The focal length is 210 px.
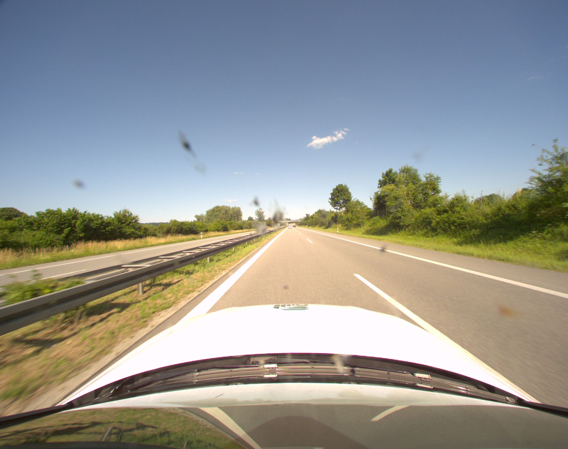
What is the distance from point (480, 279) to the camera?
5653 mm

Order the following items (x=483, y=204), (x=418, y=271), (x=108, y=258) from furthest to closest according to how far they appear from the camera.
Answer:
(x=483, y=204), (x=108, y=258), (x=418, y=271)

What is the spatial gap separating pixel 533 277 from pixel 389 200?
1945cm

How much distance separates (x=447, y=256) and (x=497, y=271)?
10.3ft

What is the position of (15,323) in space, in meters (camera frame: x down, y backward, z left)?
(1.09, -2.36, 3.03)

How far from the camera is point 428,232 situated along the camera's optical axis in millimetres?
18476

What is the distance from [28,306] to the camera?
2.44m

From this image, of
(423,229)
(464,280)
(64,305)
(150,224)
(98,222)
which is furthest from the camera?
(150,224)

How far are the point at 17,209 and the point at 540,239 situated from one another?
12975 cm

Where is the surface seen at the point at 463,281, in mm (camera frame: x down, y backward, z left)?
(1480, -5465, -4517)

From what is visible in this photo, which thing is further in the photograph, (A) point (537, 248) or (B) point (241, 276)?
(A) point (537, 248)

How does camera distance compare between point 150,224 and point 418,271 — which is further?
point 150,224

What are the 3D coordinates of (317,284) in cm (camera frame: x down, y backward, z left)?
(154, -541, -74)

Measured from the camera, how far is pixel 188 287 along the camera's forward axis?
5.19 metres

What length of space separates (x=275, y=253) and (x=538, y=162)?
44.7ft

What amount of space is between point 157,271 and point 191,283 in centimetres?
96

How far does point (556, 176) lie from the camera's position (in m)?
9.29

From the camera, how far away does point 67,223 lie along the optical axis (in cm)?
2304

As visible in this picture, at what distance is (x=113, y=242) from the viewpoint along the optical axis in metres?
26.6

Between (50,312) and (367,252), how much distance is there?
11.3 metres

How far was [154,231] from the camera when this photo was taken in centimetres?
3903

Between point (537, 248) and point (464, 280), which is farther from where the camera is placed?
point (537, 248)

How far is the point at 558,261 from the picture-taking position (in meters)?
7.32
